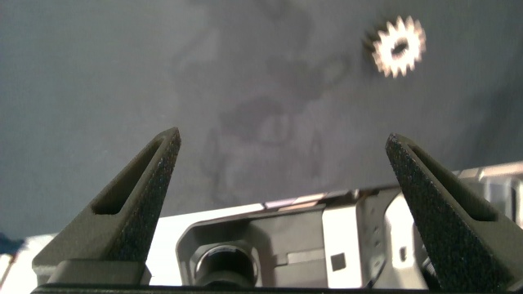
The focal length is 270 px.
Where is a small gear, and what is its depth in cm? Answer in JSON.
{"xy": [398, 46], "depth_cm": 22.1}
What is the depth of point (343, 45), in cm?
23.1
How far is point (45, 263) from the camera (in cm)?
6.2
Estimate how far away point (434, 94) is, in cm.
26.7
